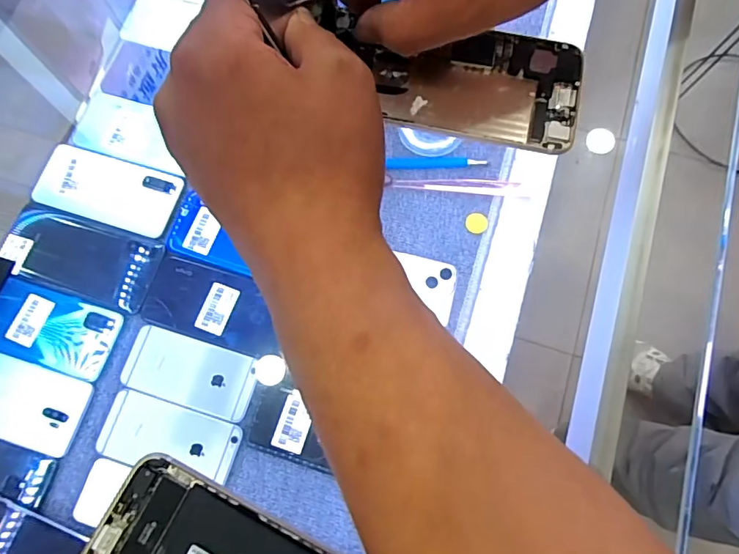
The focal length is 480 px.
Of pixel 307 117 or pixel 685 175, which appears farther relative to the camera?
pixel 685 175

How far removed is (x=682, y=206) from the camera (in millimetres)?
1221

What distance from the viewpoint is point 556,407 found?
3.500 ft

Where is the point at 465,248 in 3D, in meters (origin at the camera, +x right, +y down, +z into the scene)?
(0.104, -0.031, 0.520)

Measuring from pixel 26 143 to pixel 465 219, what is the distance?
1.673 ft

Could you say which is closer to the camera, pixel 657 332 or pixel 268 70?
pixel 268 70

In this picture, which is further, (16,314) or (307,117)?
(16,314)

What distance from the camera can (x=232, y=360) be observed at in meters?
0.491

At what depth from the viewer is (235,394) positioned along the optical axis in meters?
0.482

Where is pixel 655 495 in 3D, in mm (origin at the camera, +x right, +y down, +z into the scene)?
(440, 335, 740)

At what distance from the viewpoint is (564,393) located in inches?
42.50

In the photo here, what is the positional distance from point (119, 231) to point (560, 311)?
0.956 metres

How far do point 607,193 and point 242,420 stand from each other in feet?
3.470

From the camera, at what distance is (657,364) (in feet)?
3.407

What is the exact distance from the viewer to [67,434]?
0.473 metres

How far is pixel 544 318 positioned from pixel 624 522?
3.373 ft

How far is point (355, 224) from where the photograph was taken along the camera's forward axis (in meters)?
0.179

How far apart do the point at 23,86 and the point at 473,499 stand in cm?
66.9

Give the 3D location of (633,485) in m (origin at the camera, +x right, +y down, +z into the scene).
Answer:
(0.422, 0.333, 0.768)

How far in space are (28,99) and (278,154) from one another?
563 millimetres

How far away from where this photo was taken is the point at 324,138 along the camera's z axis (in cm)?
17.4

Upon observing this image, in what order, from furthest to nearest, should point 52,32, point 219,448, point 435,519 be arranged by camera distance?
point 52,32 → point 219,448 → point 435,519

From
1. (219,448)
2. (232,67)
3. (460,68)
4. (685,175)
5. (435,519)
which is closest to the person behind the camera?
(435,519)
